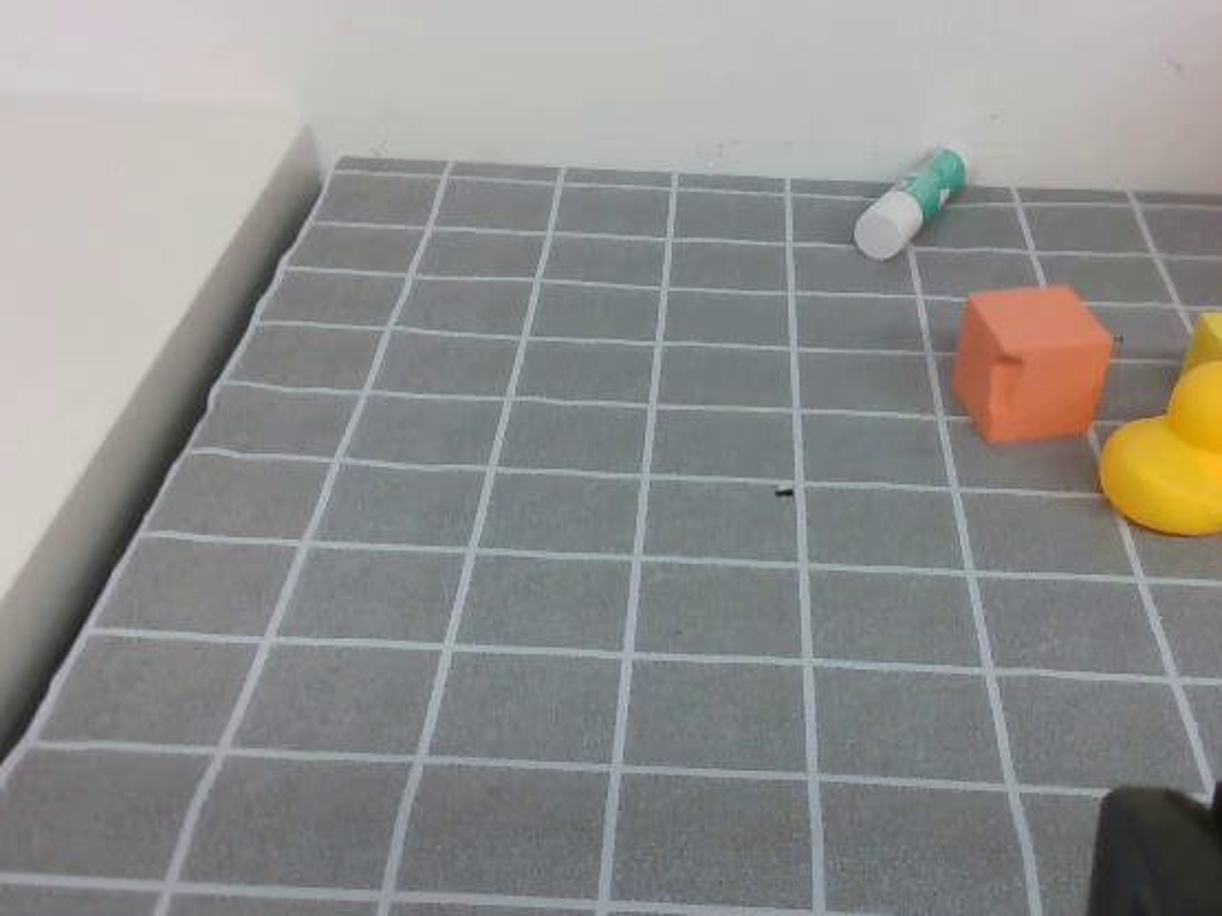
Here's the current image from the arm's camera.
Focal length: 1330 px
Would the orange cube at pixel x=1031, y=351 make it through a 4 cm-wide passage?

No

